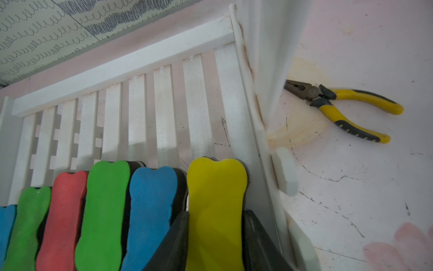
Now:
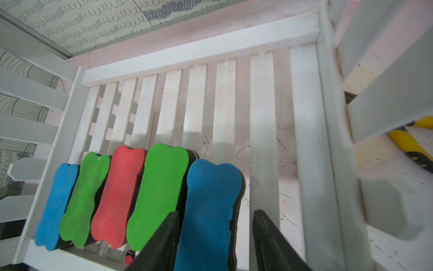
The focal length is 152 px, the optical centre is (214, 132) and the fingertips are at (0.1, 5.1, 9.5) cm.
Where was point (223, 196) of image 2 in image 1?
[162, 198]
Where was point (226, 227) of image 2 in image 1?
[166, 226]
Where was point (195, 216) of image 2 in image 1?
[140, 223]
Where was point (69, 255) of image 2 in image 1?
out of view
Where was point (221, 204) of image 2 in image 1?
[161, 205]
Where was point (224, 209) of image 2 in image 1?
[164, 210]
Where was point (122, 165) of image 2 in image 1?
[64, 193]
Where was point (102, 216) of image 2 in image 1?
[47, 252]
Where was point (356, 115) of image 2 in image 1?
[260, 101]
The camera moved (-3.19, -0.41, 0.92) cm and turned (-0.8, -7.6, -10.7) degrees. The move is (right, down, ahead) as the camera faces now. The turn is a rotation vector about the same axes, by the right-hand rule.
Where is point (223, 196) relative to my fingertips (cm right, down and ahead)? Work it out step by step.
Same point in image 1: (162, 198)
Lens distortion: small
Without the rotation = (162, 198) rotated by (0.8, 7.6, 10.7) degrees = (173, 184)
Parallax in x = 173 - 223 = -50 px
Pixels from centre = 173 - 214 = -41 px
Depth = (focal length * move right - pixels from centre * move ahead) / parallax = (152 * (-3.19) - (-41) * 0.92) / (-50) = (-484.88 - (-37.72)) / (-50) = -447.16 / (-50) = 8.9 cm
Right of the camera: about 0.5 cm
Down from the camera: about 3.5 cm
From the fingertips = (right, down, depth) - fingertips = (0.5, 3.5, 8.9) - (0.1, 5.1, 9.5) = (0.4, -1.6, -0.6) cm
If I closed now, would that point be between the fingertips? maybe
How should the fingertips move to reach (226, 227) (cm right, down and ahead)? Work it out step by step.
Same point in image 1: (166, 226)
Lens distortion: small
Without the rotation = (166, 226) rotated by (0.8, 7.6, 10.7) degrees = (172, 211)
Parallax in x = 172 - 226 = -54 px
Pixels from centre = 172 - 214 = -42 px
Depth = (focal length * move right - pixels from centre * move ahead) / parallax = (152 * (-3.19) - (-42) * 0.92) / (-54) = (-484.88 - (-38.64)) / (-54) = -446.24 / (-54) = 8.3 cm
Right of the camera: about 0.6 cm
Down from the camera: about 4.8 cm
From the fingertips = (right, down, depth) - fingertips = (0.6, 4.8, 8.3) - (0.1, 5.1, 9.5) = (0.5, -0.3, -1.2) cm
If I closed now, would that point be between the fingertips? yes
